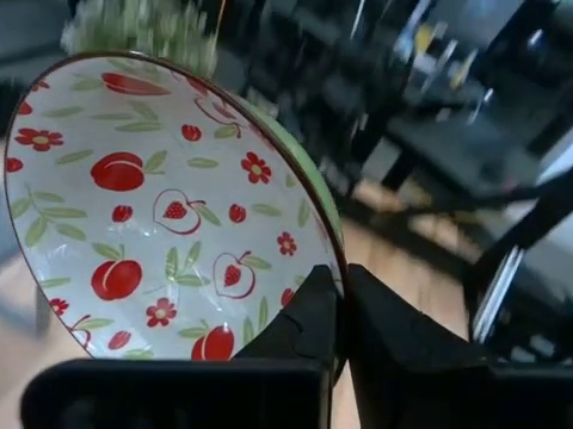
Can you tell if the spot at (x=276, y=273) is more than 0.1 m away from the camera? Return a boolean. True
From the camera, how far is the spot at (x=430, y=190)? 0.895 m
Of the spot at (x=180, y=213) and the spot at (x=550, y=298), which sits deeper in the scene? The spot at (x=550, y=298)
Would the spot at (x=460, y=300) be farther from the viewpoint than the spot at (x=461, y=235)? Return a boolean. False
